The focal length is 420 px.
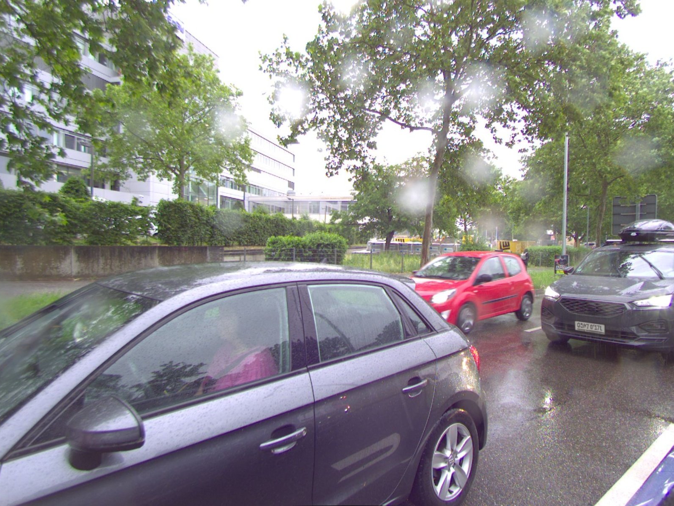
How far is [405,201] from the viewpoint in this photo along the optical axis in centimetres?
3251

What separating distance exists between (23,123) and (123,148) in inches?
871

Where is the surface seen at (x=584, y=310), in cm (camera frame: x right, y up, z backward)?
(360, -80, -600)

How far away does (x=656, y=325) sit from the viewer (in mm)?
5407

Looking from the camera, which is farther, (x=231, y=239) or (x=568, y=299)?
(x=231, y=239)

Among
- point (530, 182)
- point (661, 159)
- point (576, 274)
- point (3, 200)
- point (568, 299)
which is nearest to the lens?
point (568, 299)

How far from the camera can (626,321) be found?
5.57 metres

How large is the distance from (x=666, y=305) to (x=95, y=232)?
56.3 feet

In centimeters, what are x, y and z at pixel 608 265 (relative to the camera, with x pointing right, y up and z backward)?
(523, -23, -794)

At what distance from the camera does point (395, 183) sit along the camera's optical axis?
33268 mm

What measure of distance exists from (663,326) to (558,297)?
4.28 ft

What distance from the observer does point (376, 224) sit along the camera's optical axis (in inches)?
1462

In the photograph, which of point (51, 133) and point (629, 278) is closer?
point (629, 278)

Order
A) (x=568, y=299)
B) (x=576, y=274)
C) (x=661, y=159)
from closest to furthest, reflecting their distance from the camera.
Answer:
(x=568, y=299), (x=576, y=274), (x=661, y=159)

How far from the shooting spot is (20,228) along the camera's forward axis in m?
14.4

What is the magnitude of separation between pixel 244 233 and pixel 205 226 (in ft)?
13.8

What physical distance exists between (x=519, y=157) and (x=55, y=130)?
22931mm

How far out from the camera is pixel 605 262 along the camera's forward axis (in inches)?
309

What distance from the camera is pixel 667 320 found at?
17.8 feet

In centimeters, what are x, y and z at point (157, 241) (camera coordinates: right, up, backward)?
(-730, 46, -1716)

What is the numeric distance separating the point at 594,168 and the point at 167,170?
104 ft

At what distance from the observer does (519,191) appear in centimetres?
2580
